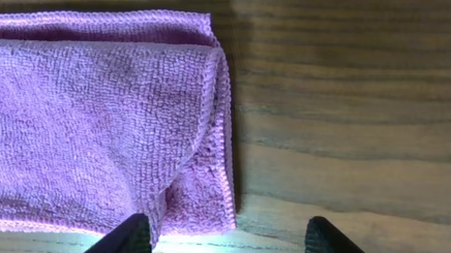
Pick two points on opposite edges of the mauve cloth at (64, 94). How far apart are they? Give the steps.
Physical size ≈ 10.0 cm
Edges: (63, 12), (67, 230)
Size in the image = sqrt((67 - 63)^2 + (230 - 12)^2) = 218 px
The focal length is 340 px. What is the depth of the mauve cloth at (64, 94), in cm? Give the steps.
Depth = focal length * physical size / size in the image = 340 * 10.0 / 218 = 15.6 cm
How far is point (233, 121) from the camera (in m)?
0.15
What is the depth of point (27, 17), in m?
0.15
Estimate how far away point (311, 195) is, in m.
0.16
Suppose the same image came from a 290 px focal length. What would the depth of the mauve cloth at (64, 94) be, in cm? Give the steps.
Depth = focal length * physical size / size in the image = 290 * 10.0 / 218 = 13.3 cm
